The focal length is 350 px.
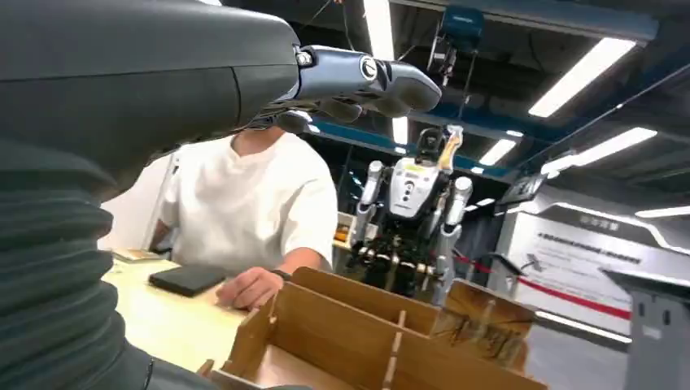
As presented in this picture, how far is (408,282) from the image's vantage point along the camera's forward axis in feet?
6.921

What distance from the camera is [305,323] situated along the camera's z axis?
0.894 ft

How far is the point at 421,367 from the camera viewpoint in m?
0.244

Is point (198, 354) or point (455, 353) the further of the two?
point (198, 354)

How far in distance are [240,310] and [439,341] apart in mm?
393

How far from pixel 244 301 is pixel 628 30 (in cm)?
249.0

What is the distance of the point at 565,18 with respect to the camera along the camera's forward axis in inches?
79.13

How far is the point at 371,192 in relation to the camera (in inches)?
88.94

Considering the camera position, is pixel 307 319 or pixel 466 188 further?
pixel 466 188

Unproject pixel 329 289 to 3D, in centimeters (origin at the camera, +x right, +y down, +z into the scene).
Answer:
(-1.1, 7.6, 29.2)

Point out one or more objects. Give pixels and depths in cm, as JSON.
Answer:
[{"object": "box wall", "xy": [350, 333], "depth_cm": 26.0}]

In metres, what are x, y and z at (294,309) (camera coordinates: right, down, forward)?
(-0.037, 0.088, 0.276)

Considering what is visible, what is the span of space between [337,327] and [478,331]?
9.9cm

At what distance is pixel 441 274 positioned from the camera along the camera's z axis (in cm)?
203.3

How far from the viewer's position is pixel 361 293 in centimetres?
28.3

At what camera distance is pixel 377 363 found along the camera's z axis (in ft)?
0.833

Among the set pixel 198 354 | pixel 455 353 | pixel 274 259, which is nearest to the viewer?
pixel 455 353

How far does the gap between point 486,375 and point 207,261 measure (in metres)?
0.813
